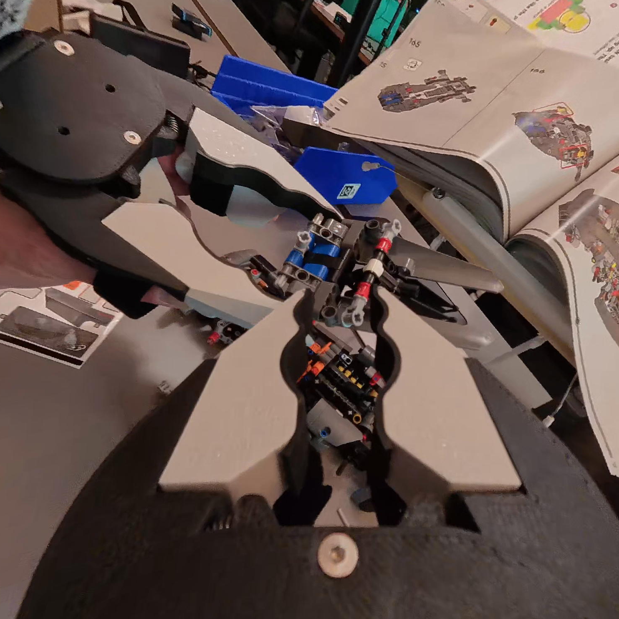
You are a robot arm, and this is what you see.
1. i need the depth for the blue bin at (271, 84)
In mm, please. A rough figure will do.
~572mm
2. From this vantage point, how far off is the printed sheet at (28, 321)? In mm, please. A rough figure will do.
~273mm
3. Depth of the long chassis at (344, 381) from the viewer? In mm, please. A rough figure will do.
~308mm
4. The spot at pixel (319, 290) is less than 280mm from camera, true? True or false?
True
5. Please identify which of the spot at pixel (65, 52) and the spot at pixel (91, 347) is nearest the camera.
The spot at pixel (65, 52)
6. Let me know the depth of the spot at pixel (607, 133). In mm, please. A rough figure will do.
~266mm
7. What depth does the camera see the spot at pixel (209, 457) at? In mm, please. A rough figure will do.
~68mm
8. Is the spot at pixel (289, 339) less than 150mm from the camera? True or false?
True
